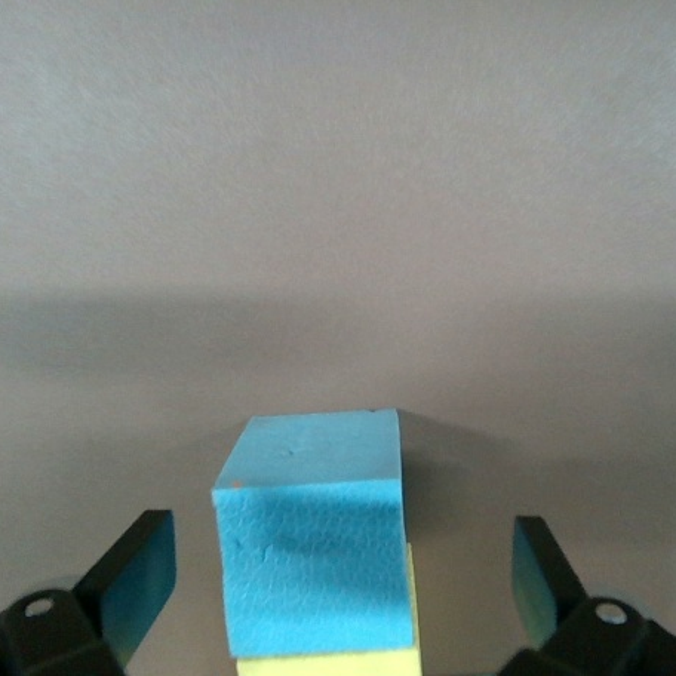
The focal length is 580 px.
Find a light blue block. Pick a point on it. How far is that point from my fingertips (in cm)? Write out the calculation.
Where the fingertips would meet: at (345, 543), depth ≈ 16.4 cm
Light blue block: at (316, 543), depth ≈ 17.6 cm
Forward = object depth - fingertip depth = 17.6 - 16.4 = 1.2 cm
Right of the fingertips ≈ -1.0 cm
Down from the fingertips ≈ 0.4 cm
Straight-line distance = √(forward² + right² + down²) = √(1.2² + (-1.0)² + 0.4²) = 1.6 cm
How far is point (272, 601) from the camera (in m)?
0.181
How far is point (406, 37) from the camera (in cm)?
20.1
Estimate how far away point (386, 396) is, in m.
0.228
